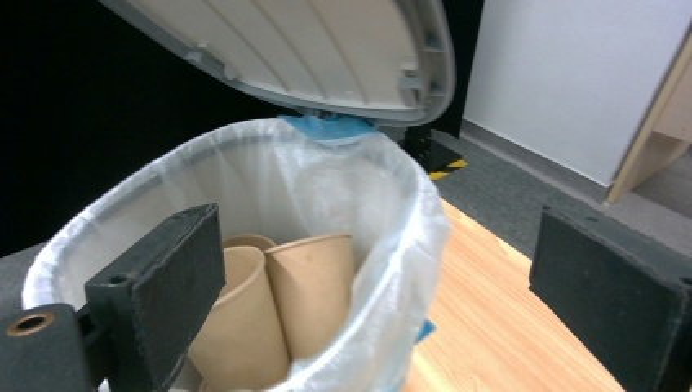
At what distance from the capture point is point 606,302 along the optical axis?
71 millimetres

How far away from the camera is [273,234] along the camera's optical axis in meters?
0.34

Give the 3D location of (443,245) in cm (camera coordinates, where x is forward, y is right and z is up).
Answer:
(21.7, 6.0, -3.1)

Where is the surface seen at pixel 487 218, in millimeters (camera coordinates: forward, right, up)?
(1369, 549, -86)

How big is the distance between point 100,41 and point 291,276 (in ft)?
3.01

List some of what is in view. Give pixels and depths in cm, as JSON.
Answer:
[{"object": "raised lid", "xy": [310, 49], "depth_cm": 19.7}, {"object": "cups", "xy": [306, 286], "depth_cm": 23.4}]

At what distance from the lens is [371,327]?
0.15 m

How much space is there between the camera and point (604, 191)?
1.36 metres

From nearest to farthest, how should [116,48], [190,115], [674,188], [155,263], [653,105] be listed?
[155,263], [116,48], [190,115], [653,105], [674,188]

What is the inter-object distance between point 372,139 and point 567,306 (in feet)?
0.61

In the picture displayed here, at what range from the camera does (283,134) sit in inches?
11.20

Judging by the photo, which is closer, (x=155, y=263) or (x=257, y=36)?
(x=155, y=263)

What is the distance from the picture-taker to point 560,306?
84 millimetres

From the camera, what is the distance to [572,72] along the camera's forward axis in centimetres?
128.4

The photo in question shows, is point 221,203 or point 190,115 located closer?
point 221,203

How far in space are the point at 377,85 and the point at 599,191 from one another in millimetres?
1525

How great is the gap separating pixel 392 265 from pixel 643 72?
138.8cm

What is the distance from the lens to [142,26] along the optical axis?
0.22 m
